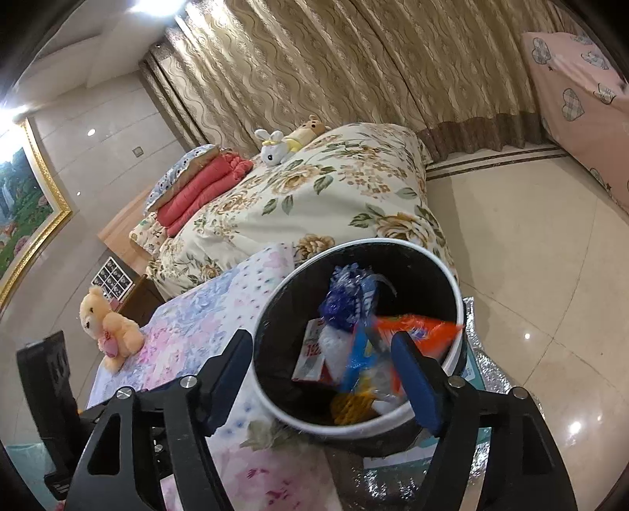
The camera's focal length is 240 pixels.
Along the camera's viewing axis, the point at x=225, y=391 is 7.9 centimeters out.
The point at x=269, y=122 sits 158.2 centimeters from the camera.
The point at x=401, y=434 lies at roughly 14.5 centimeters from the camera.
